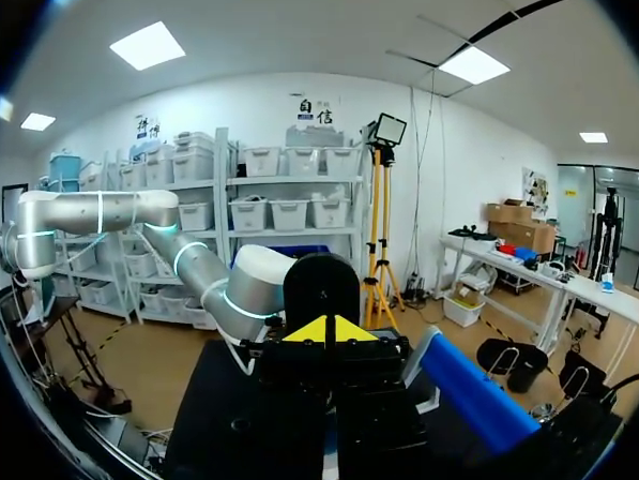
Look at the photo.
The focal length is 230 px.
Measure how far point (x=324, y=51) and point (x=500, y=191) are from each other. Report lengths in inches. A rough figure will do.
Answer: 124 inches
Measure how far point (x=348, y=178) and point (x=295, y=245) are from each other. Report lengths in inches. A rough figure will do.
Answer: 37 inches
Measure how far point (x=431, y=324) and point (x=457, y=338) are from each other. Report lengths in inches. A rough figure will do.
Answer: 13 inches
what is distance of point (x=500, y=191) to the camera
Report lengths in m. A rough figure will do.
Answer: 2.64 metres
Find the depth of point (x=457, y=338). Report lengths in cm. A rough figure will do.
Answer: 166 centimetres
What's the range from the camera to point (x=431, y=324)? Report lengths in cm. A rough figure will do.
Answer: 197 centimetres
